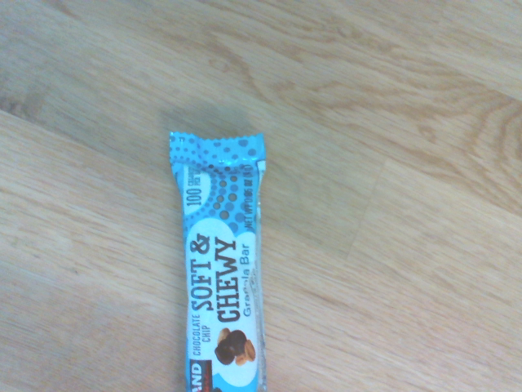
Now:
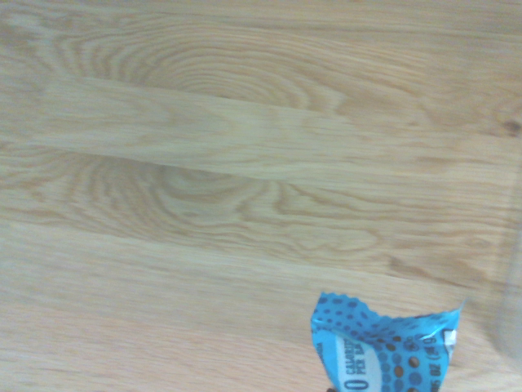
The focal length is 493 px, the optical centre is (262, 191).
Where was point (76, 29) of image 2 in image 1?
out of view
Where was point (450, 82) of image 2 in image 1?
out of view
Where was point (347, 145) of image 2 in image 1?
out of view
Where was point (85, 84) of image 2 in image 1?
out of view
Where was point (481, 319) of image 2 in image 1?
out of view
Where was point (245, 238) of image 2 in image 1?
out of view
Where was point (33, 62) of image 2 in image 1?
out of view
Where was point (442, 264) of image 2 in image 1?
out of view
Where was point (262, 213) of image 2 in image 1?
out of view
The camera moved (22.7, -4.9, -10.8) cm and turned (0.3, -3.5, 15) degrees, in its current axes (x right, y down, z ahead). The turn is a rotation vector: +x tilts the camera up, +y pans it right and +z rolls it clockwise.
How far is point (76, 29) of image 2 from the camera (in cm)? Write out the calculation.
Match in image 1: out of view, so can't triangulate
Depth ≈ 34.5 cm
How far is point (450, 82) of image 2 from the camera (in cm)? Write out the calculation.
Match in image 1: out of view, so can't triangulate
Depth ≈ 33.8 cm
